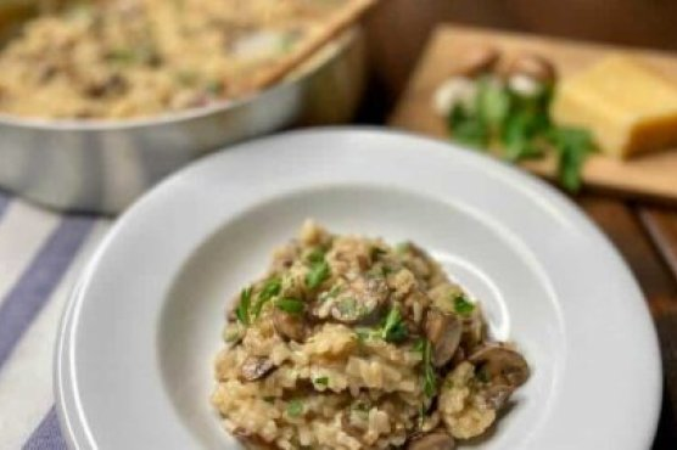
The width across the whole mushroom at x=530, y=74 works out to 0.03 metres.
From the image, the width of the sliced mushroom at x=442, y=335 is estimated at 0.02 metres.
